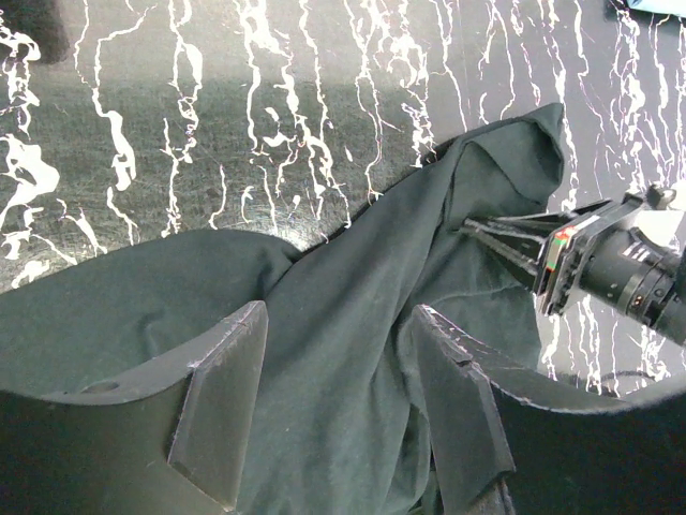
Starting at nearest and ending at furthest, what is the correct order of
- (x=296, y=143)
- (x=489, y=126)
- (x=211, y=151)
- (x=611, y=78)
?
1. (x=211, y=151)
2. (x=296, y=143)
3. (x=489, y=126)
4. (x=611, y=78)

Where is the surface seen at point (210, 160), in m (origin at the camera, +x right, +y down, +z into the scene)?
(-0.097, -0.073, 0.301)

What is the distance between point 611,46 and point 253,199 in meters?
0.450

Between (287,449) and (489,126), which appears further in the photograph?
(489,126)

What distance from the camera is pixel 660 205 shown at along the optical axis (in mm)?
346

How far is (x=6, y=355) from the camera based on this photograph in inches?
10.01

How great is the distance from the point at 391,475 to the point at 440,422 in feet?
0.817

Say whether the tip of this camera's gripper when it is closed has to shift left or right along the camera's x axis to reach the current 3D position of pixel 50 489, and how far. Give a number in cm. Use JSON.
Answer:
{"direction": "left", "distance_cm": 3.1}

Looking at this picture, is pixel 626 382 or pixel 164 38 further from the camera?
pixel 626 382

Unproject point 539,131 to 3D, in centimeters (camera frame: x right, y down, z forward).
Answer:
(17.6, -11.7, 37.4)

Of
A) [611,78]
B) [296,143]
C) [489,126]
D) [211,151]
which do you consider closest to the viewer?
[211,151]

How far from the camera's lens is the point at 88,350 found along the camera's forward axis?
27.0cm

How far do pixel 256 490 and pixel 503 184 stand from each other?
1.036 ft

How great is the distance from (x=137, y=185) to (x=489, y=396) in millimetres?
276

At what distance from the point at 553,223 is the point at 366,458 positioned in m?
0.239

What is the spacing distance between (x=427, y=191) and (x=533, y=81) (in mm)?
206

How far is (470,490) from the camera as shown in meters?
0.088

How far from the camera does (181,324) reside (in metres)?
0.293

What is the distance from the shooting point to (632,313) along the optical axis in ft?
0.964

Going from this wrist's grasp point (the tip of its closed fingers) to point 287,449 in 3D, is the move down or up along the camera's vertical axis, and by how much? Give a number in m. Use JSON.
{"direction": "down", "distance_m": 0.116}

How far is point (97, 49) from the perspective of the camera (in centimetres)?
27.3

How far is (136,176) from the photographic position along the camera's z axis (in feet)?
0.927

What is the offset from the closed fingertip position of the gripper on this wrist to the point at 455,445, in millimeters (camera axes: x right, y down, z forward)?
(28, 25, -50)

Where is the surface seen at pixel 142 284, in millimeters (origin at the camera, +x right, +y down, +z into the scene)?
(-138, 16, 284)

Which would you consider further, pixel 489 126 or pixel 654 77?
pixel 654 77

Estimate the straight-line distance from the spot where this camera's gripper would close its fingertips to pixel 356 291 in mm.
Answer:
144

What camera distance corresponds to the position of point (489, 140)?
0.355 meters
